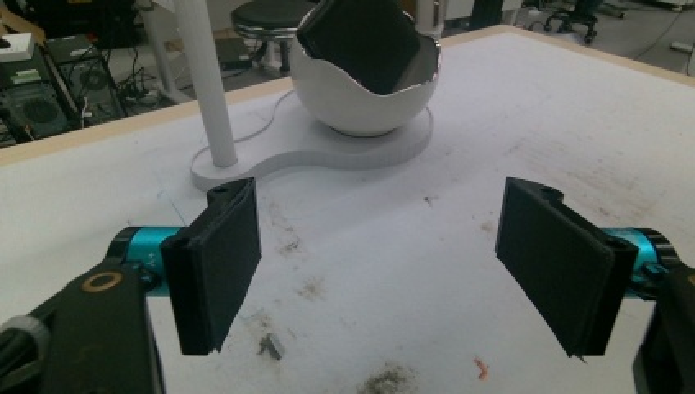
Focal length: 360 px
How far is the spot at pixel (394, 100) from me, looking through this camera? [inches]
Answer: Somewhere near 11.3 inches.
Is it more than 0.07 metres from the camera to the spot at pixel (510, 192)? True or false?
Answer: True.
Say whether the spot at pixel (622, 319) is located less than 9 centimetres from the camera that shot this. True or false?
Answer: False.
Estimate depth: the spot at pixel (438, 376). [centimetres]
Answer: Roughly 18.7 centimetres from the viewpoint.
